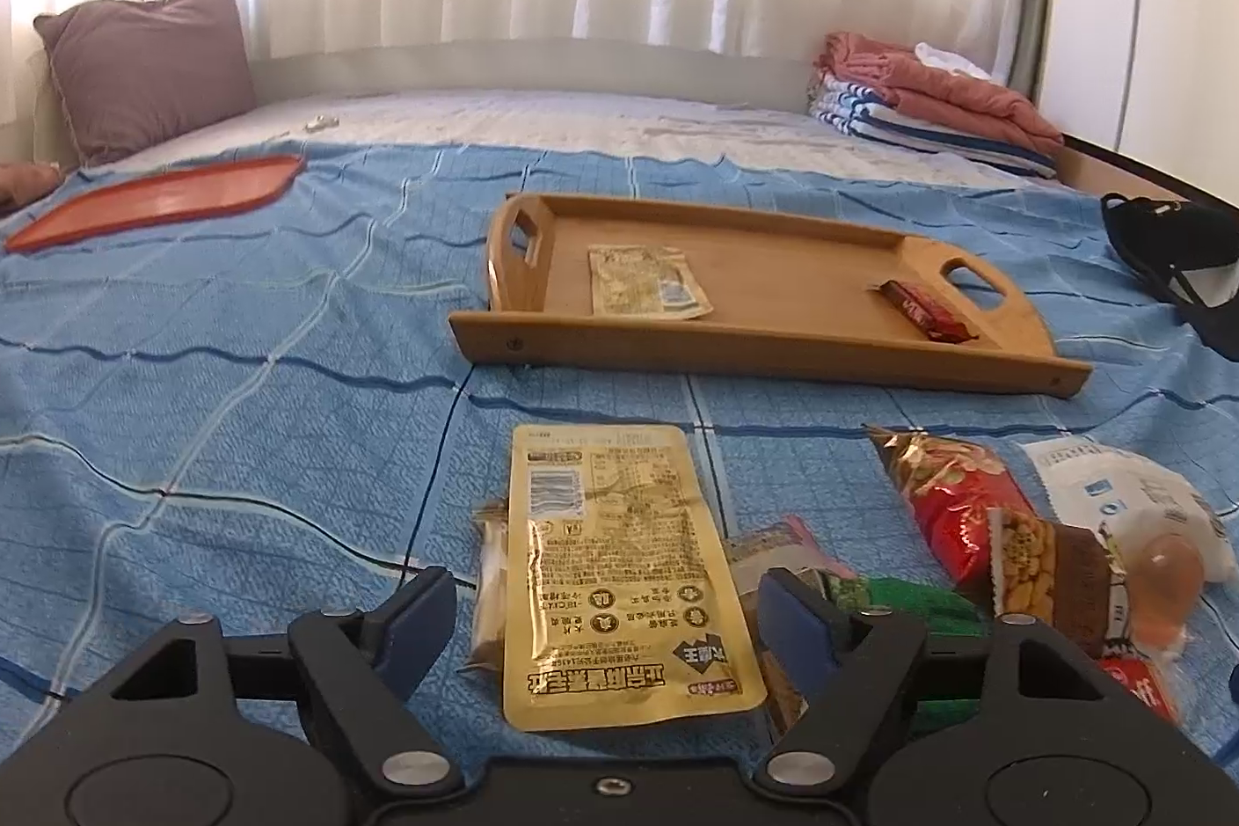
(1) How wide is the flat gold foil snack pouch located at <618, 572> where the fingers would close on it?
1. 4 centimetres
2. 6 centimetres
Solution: 2.
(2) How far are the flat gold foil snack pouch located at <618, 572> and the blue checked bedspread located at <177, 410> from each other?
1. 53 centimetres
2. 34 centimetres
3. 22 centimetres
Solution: 3.
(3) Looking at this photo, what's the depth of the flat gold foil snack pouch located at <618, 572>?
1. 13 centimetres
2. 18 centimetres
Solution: 2.
